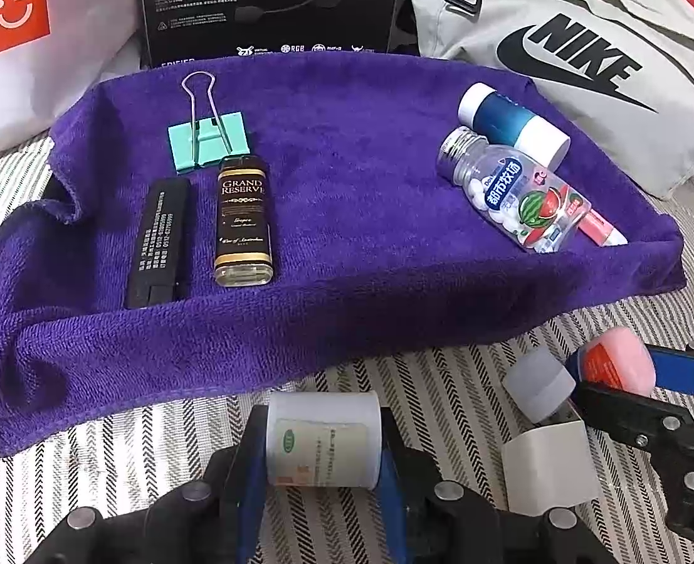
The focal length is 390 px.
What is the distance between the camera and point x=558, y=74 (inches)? 10.0 in
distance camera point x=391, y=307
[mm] 119 mm
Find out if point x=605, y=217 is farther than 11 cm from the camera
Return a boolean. true
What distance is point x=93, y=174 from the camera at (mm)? 155 mm
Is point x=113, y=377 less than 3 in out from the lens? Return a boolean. false
